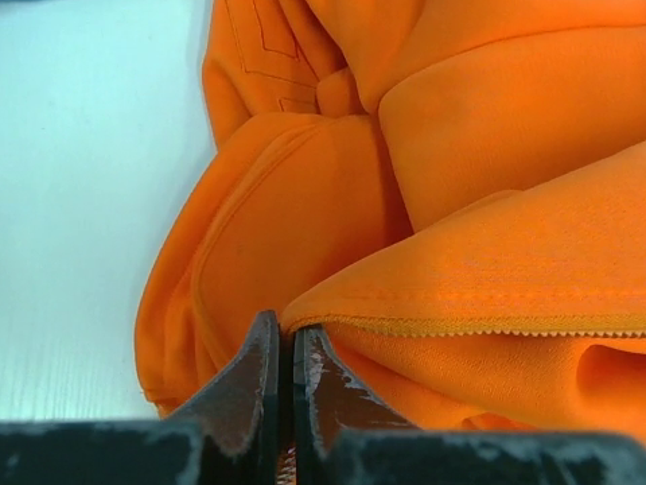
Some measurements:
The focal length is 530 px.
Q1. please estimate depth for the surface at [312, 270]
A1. It's about 23.7 cm away.

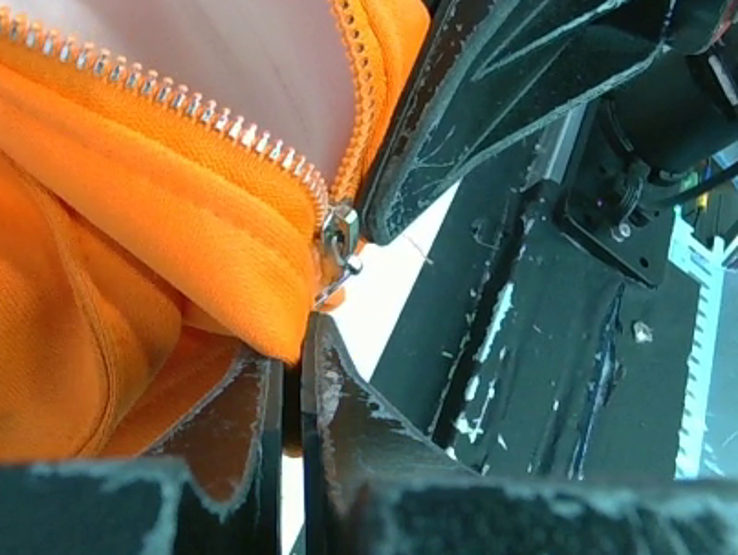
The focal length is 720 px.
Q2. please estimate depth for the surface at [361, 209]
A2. It's about 14.0 cm away.

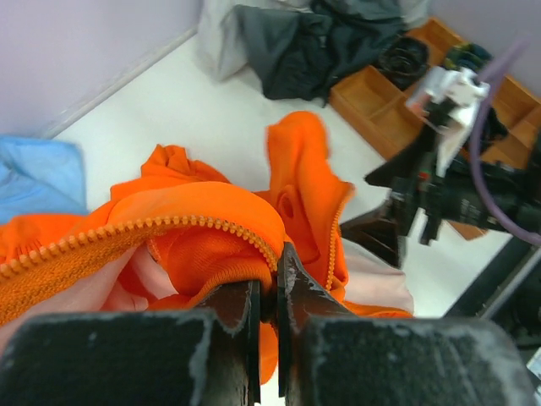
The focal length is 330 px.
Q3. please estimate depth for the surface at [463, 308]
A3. It's about 51.4 cm away.

